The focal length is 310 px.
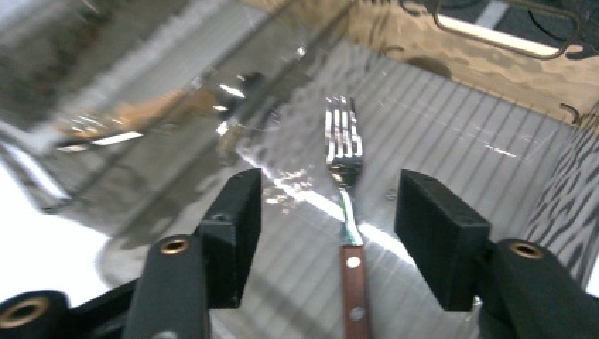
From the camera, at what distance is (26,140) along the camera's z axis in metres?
0.28

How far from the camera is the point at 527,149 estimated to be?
0.20 metres

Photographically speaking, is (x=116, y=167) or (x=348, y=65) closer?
(x=116, y=167)

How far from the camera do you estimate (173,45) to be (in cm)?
31.3

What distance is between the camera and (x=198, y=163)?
0.670 ft

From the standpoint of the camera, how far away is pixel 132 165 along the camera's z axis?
162mm

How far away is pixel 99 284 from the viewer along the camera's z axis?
20.2 centimetres

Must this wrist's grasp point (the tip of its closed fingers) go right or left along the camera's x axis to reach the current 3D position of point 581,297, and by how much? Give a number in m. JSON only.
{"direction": "right", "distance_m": 0.040}

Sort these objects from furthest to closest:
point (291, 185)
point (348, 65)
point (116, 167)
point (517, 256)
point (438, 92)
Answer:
point (348, 65)
point (438, 92)
point (291, 185)
point (116, 167)
point (517, 256)

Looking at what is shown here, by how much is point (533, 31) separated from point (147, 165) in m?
0.25

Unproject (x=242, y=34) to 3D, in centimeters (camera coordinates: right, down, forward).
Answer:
(-5.7, -13.5, 30.7)

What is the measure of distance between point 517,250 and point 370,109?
0.18 meters

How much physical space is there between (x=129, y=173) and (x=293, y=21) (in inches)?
5.60

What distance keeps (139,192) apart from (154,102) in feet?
0.42

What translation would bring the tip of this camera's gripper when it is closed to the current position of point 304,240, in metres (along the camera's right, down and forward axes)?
(-0.006, 0.039, 0.082)

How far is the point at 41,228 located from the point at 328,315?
223 mm

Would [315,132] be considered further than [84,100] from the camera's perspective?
No

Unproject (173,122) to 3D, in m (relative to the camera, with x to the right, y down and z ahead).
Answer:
(-0.070, -0.026, 0.170)

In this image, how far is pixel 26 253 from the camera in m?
0.22

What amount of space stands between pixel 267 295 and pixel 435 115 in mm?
173

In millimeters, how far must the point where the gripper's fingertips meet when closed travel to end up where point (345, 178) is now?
100

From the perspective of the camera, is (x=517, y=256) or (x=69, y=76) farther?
(x=69, y=76)

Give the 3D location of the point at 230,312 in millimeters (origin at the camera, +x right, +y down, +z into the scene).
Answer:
(-41, 85, 182)

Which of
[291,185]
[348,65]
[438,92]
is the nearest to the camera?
[291,185]

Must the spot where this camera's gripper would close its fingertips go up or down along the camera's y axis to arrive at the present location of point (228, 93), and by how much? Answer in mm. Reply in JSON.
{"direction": "up", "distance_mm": 54}

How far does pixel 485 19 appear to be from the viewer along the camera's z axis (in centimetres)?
21.0

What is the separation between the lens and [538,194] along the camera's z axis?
0.19m
